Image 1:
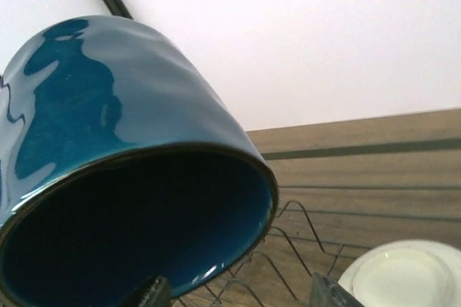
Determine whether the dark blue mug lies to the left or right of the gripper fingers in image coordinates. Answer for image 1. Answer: left
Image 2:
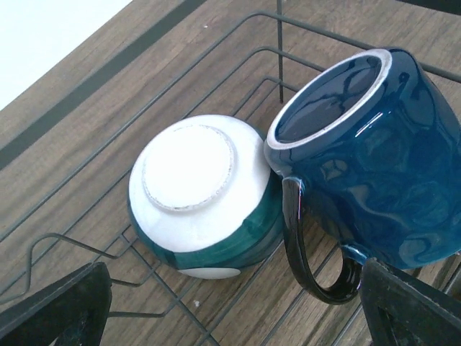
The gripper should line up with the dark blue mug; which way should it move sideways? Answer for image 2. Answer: right
